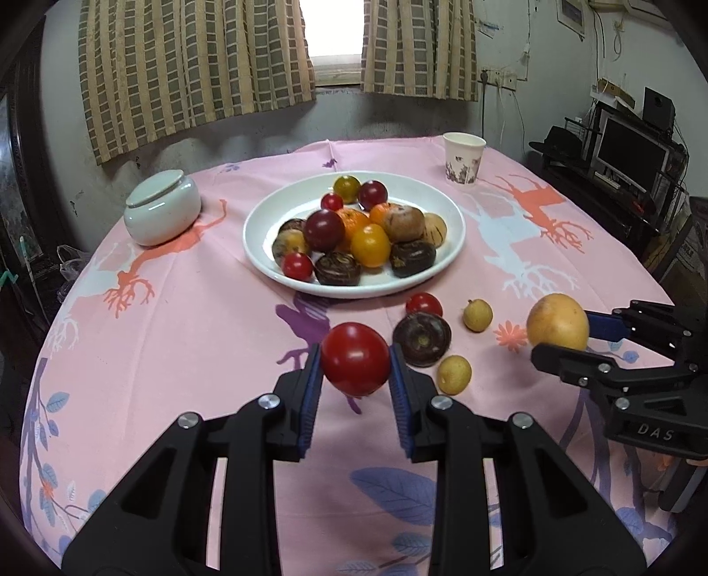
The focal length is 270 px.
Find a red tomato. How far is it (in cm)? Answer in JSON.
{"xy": [355, 358], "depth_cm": 10.2}
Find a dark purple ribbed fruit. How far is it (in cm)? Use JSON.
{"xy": [421, 339], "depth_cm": 18.8}
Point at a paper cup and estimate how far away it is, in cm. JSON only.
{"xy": [463, 158], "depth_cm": 37.1}
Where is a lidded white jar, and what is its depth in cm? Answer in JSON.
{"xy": [162, 208], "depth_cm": 30.7}
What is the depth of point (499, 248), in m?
0.29
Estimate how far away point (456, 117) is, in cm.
95.1
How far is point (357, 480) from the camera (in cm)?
13.9
